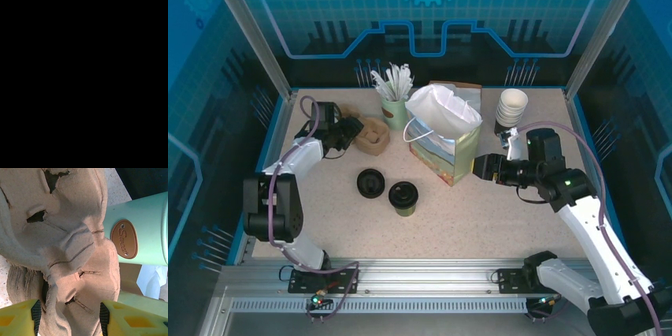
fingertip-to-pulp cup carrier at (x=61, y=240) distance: 46 millimetres
